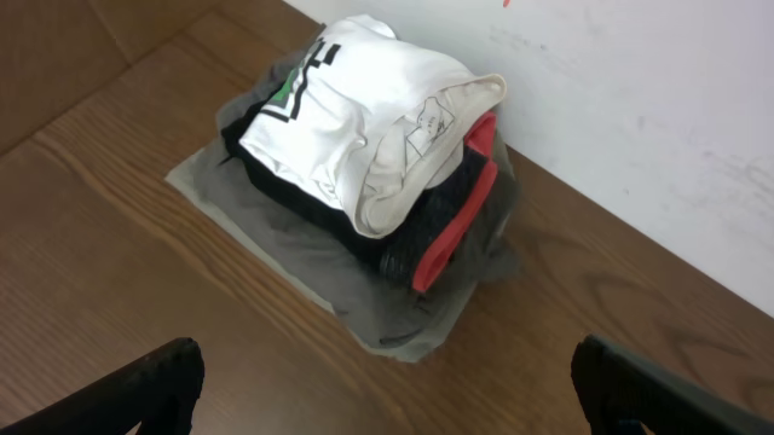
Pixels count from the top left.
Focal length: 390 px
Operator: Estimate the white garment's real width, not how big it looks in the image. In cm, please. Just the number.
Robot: 18.0
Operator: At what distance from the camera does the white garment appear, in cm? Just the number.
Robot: 35.6
